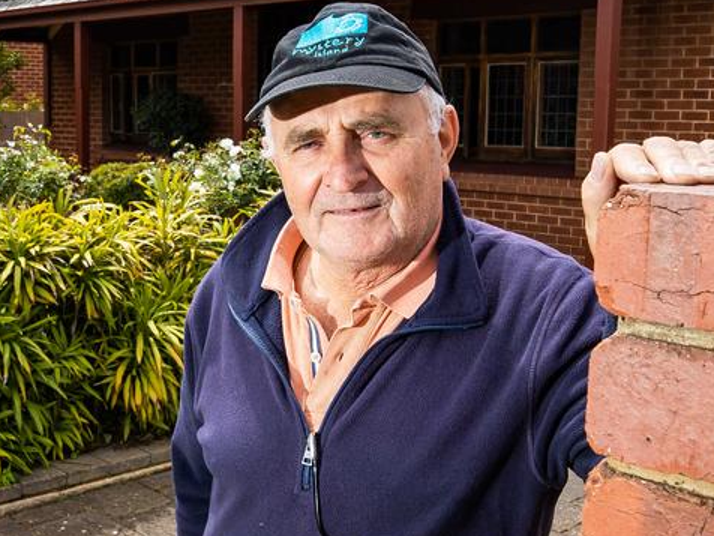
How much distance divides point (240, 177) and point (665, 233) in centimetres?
781

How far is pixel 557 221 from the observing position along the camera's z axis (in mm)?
10508

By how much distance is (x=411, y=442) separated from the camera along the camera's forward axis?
160 centimetres

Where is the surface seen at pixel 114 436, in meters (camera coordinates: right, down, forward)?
(-1.34, 0.93, 6.07)

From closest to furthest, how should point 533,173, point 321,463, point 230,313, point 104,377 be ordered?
1. point 321,463
2. point 230,313
3. point 104,377
4. point 533,173

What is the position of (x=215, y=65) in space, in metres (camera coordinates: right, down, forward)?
(-1.89, -2.70, 14.74)

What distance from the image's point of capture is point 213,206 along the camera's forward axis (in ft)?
26.9

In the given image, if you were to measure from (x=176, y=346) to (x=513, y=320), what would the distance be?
460 cm

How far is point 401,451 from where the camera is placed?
5.27 ft

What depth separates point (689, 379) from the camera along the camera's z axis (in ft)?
2.70

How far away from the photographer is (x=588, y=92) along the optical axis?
10.5 metres

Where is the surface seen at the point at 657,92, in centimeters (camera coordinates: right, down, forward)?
(274, -160, 1017)

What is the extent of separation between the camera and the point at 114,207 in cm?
696

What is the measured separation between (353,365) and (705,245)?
990 millimetres

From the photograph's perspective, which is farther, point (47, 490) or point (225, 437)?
point (47, 490)

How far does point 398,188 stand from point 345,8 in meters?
0.32

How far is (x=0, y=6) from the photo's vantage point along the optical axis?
612 inches

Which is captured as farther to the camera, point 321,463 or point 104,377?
point 104,377

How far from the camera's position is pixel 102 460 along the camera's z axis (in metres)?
5.72

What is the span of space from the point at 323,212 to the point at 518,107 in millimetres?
9767

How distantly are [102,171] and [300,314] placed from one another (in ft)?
34.3

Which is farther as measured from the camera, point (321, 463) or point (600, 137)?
point (600, 137)

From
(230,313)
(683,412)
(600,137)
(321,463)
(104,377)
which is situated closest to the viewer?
(683,412)
